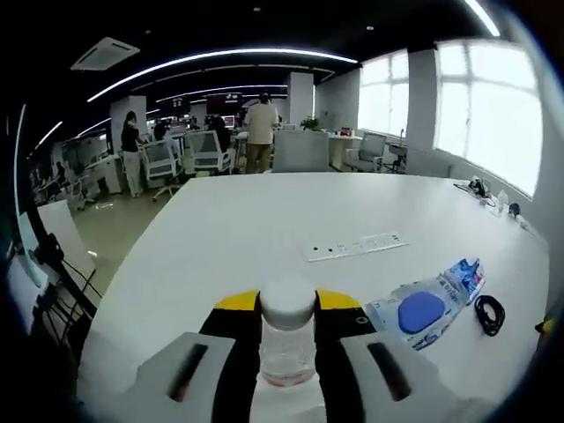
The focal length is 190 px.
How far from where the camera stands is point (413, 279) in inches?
11.98

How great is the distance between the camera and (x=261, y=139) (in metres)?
2.454

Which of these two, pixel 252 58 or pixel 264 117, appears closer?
pixel 264 117

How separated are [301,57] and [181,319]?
5418 mm

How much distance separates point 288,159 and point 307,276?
1.303 meters

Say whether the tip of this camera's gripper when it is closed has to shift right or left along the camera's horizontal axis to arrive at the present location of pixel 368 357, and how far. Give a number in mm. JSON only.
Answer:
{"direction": "right", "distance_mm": 31}

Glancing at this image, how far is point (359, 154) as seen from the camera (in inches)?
112.20

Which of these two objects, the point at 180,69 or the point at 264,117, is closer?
the point at 264,117

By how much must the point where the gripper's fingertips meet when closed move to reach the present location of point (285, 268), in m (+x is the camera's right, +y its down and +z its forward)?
(-0.001, 0.065, 0.230)

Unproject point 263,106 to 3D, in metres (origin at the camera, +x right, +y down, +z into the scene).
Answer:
(-0.331, -1.426, 2.268)

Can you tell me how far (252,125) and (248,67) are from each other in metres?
3.234

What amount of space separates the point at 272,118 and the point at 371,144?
163.5 cm

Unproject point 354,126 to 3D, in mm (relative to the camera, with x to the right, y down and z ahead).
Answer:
(1718, -2144, 4235)

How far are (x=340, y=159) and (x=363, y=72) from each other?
8.346 feet

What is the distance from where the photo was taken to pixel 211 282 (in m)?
0.310

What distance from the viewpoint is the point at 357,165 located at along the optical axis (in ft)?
8.861

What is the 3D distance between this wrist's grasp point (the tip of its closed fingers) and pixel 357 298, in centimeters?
22.8

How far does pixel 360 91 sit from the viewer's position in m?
3.705

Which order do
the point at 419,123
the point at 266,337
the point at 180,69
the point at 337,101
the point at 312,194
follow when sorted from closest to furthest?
the point at 266,337 → the point at 312,194 → the point at 419,123 → the point at 180,69 → the point at 337,101

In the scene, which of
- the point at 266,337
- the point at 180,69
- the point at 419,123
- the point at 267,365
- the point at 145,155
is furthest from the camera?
the point at 180,69

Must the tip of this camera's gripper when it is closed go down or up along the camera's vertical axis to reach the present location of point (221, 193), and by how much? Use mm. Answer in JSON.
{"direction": "up", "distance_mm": 113}

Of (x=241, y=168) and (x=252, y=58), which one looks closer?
(x=241, y=168)

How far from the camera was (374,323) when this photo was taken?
214mm

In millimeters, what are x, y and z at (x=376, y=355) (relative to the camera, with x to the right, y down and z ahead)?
(32, 53, 46)

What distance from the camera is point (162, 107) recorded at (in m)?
2.425

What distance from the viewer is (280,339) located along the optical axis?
0.220m

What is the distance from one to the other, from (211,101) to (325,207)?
3.102 m
